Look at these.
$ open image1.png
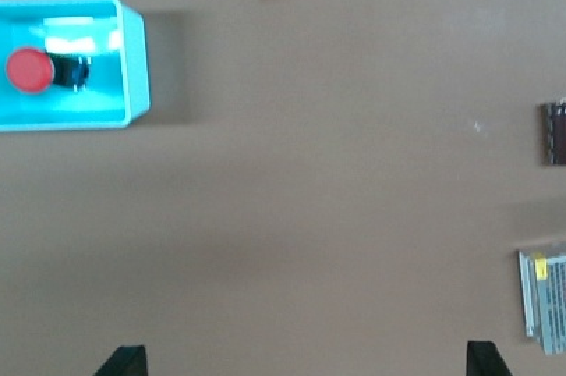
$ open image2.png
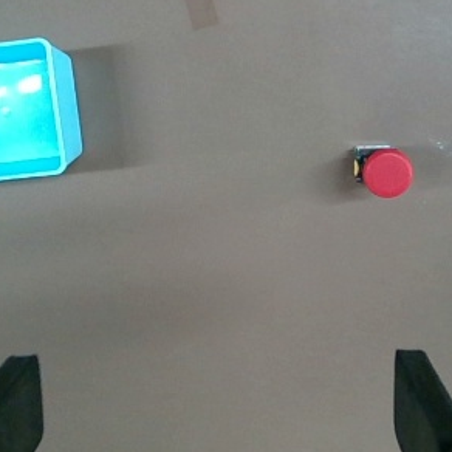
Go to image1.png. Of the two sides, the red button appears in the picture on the left.
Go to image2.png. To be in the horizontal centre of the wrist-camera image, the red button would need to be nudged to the left.
